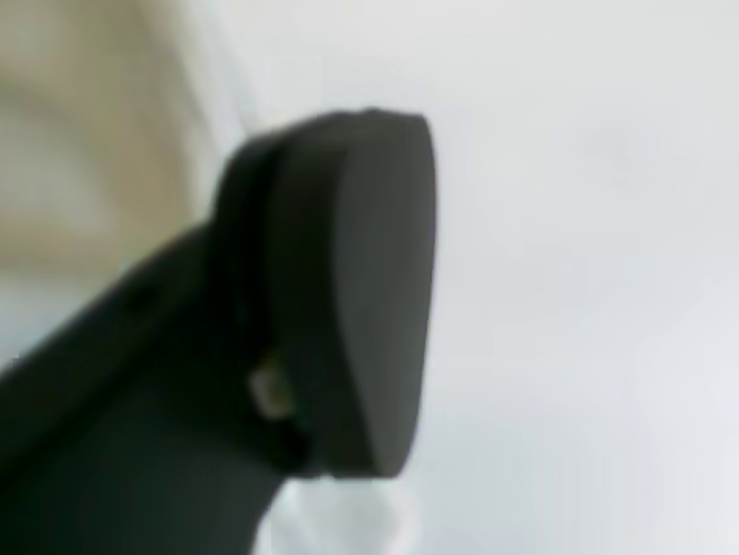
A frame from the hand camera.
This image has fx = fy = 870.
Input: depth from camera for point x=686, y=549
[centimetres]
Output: About 21.7 cm.
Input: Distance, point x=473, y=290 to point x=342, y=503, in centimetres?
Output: About 5.8 cm.
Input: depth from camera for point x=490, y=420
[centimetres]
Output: About 20.8 cm.
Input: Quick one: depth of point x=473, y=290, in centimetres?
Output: About 20.1 cm.
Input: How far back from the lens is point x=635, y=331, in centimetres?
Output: About 20.4 cm.
